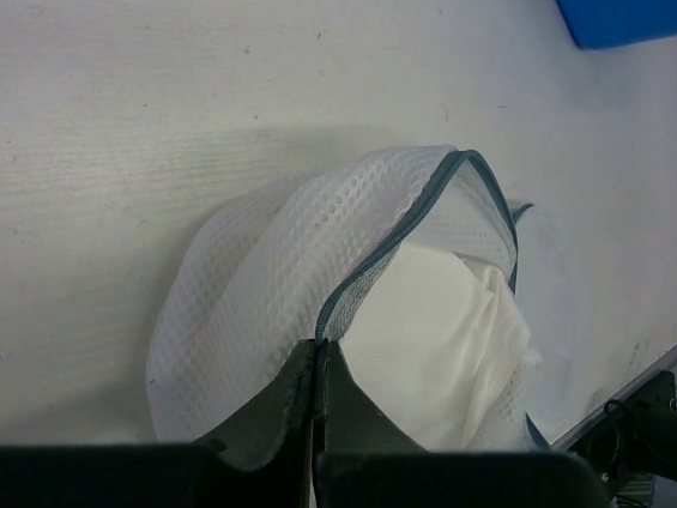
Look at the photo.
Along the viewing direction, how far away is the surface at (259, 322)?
15.3 cm.

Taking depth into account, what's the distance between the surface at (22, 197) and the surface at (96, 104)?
4.5 cm.

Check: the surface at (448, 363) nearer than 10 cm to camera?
No.

